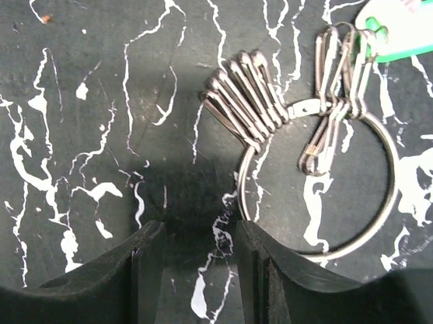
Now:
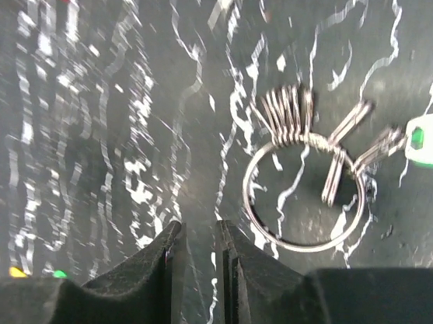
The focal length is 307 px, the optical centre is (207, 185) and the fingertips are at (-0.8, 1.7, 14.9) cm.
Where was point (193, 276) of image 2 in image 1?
out of view
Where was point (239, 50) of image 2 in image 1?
[9, 73]
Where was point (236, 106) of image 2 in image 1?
[21, 155]
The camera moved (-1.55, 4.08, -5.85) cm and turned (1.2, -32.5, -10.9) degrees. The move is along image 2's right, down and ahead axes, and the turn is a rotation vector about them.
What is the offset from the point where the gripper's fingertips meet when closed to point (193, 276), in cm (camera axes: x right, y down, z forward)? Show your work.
Same point in image 1: out of view, so can't triangulate
Depth by eye ~ 27.9 cm
Right of the camera = (x - centre x) * depth / focal length = (193 - 207) * 27.9 / 307 = -1.3 cm
Down from the camera = (y - centre y) * depth / focal length = (276 - 185) * 27.9 / 307 = 8.3 cm
From the fingertips = (right, down, depth) - fingertips = (-1.3, 8.3, 27.9) - (-0.8, 1.7, 14.9) = (-0.5, 6.6, 13.0) cm
If I closed now, would that point be between the fingertips? no
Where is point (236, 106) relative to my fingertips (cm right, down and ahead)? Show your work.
Same point in image 1: (21, 155)
Lens distortion: small
With the camera's turn undone = (21, 155) rotated by (-1.2, 32.5, 10.9) degrees = (220, 151)
Parallax in y = 151 - 106 = 45 px
Pixels from centre = 151 - 185 = -34 px
Depth = (focal length * move down - pixels from centre * move ahead) / parallax = (307 * 4.08 - (-34) * (-5.85)) / 45 = (1252.56 - 198.9) / 45 = 1053.66 / 45 = 23.4 cm
Right of the camera = (x - centre x) * depth / focal length = (236 - 207) * 23.4 / 307 = 2.2 cm
Down from the camera = (y - centre y) * depth / focal length = (106 - 185) * 23.4 / 307 = -6.0 cm
From the fingertips = (right, down, depth) - fingertips = (2.2, -6.0, 23.4) - (-0.8, 1.7, 14.9) = (3.0, -7.7, 8.5) cm
If I closed now, would that point be between the fingertips? no
